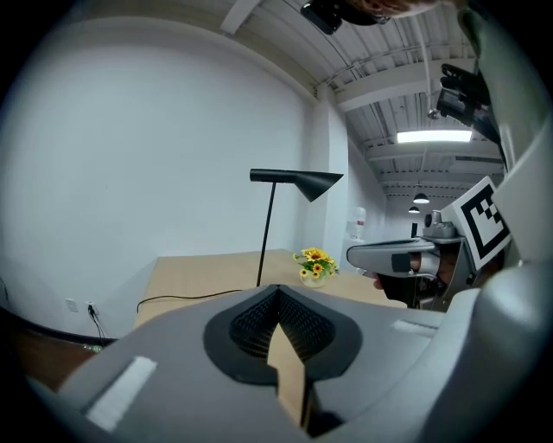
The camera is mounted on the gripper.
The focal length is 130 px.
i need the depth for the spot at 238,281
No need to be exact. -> Approx. 52 cm
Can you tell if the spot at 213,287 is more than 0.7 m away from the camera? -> No
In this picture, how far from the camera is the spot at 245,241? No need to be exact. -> Approx. 95 cm
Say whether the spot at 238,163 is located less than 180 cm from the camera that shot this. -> Yes
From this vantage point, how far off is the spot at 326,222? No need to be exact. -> Approx. 122 cm
